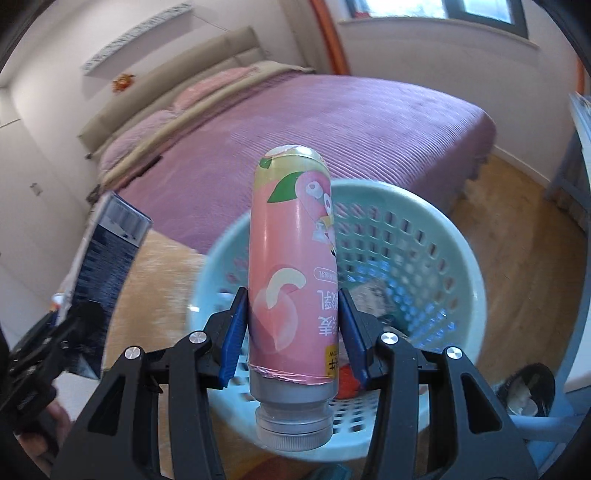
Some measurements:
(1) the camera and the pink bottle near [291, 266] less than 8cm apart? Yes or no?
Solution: no
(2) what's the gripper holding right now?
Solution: a pink bottle with a peach on it
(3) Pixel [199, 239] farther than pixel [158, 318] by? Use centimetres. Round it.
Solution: around 36cm
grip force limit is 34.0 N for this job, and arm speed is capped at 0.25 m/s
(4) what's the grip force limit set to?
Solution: 34.0 N
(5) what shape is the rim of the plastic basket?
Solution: round
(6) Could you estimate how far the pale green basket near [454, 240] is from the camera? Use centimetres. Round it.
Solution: around 16cm
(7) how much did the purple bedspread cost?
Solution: can't tell from the photo
